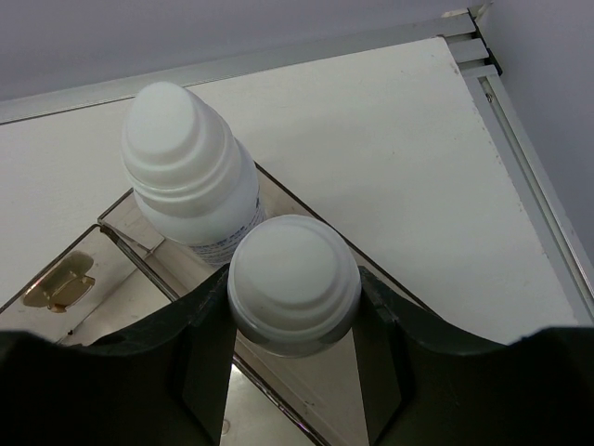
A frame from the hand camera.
Operator: Depth reading at the white bottle at x=190, y=172? In inches, please.
Robot: 3.8
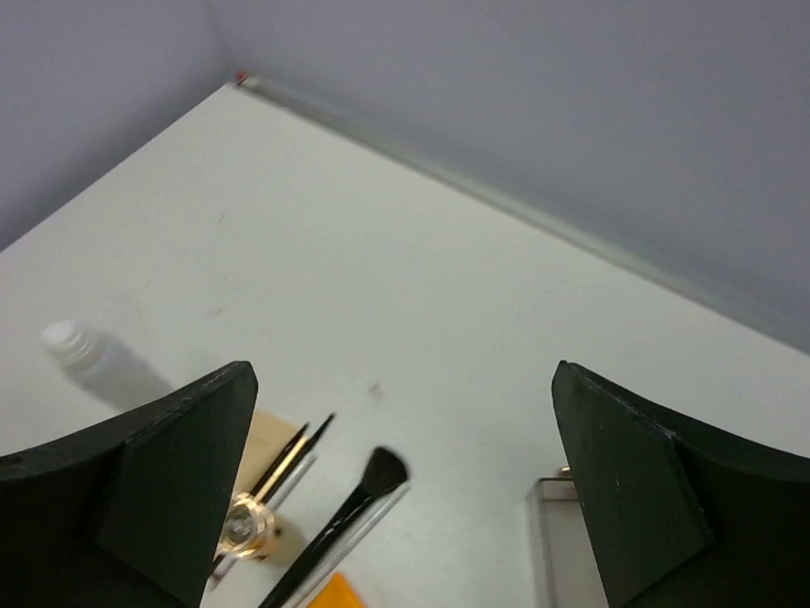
Operator: Depth reading at the white bottle at x=91, y=355? In inches, please.
Robot: 14.5
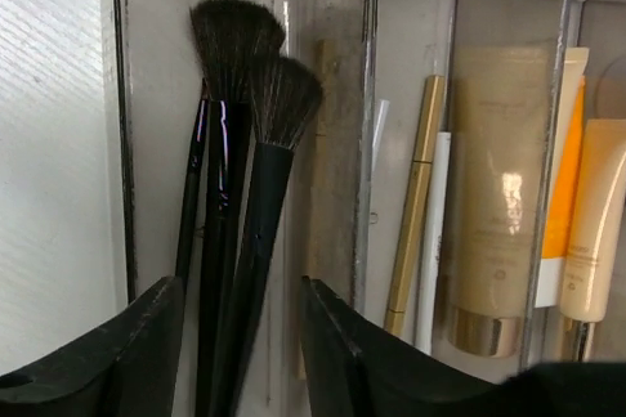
Operator: Depth reading at the tan tube at x=608, y=137? In inches, please.
Robot: 9.2
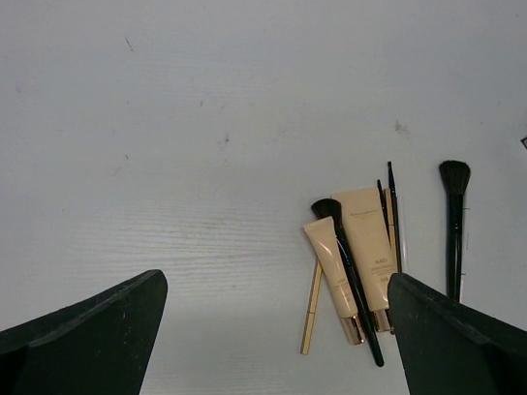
Operator: Depth reading at the tan tube at x=321, y=234? In inches, please.
Robot: 14.5
